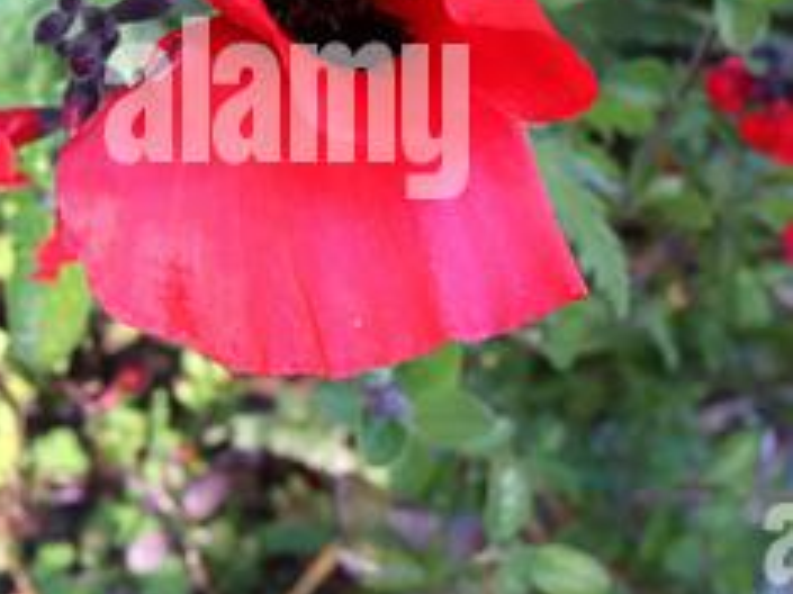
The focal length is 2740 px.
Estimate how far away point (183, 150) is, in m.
0.268
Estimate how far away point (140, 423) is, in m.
0.471
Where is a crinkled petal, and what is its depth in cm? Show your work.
Position in the image: (315, 248)
Endpoints: (65, 227), (578, 275)
Span in the image = √((578 - 65)² + (275 - 227)²) = 515 px
Physical span ≈ 5.0 cm
Depth = focal length · physical span / span in the image = 2740 · 5.0 / 515 = 26.6 cm
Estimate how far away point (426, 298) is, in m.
0.267
